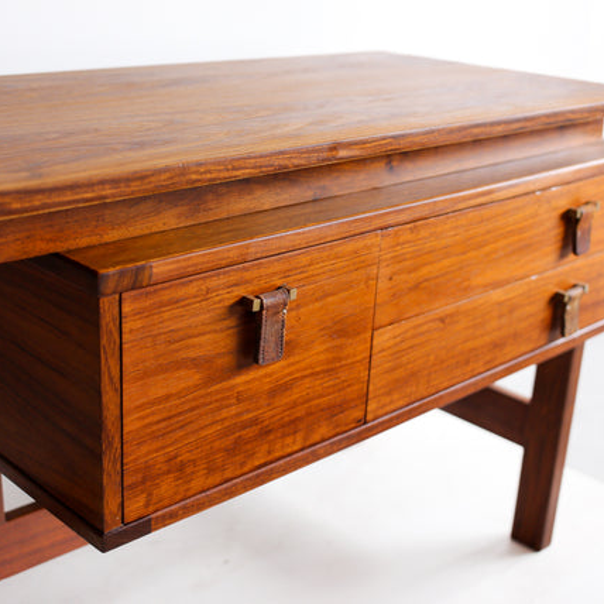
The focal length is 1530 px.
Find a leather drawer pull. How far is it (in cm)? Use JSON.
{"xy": [271, 323], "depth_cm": 166.4}
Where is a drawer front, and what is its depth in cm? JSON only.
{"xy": [223, 378], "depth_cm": 166.0}
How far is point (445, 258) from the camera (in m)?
1.88
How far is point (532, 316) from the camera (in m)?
2.08
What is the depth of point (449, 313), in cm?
192.8
